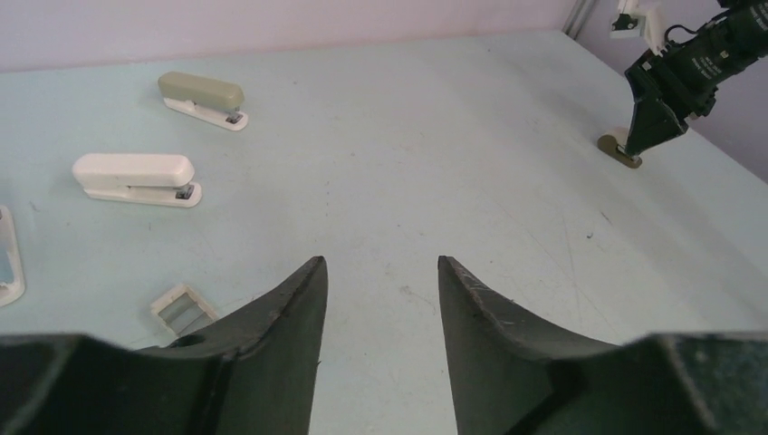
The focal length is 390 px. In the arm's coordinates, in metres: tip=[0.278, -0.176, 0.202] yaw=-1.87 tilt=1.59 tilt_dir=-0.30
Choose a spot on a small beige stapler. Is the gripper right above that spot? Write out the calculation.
Small beige stapler: pixel (204, 97)
Spot straight below the gripper: (344, 407)
Offset right in the picture ≈ -0.185 m
Offset up in the picture ≈ 0.312 m
Picture right, in the arm's axes = (cos(yaw), sin(yaw)) = (cos(-1.87), sin(-1.87)) = (-0.295, -0.956)
Picture up, in the arm's axes = (-sin(yaw), cos(yaw)) = (0.956, -0.295)
Move = offset right * picture right + offset up * picture up = -0.185 * (-0.295, -0.956) + 0.312 * (0.956, -0.295) = (0.353, 0.085) m
Goal = tip + move = (0.278, -0.176) + (0.353, 0.085) = (0.631, -0.091) m
Distance to move = sqrt(0.353^2 + 0.085^2) = 0.363 m
Lined up (within 0.02 m)? 0.363 >= 0.02, so no
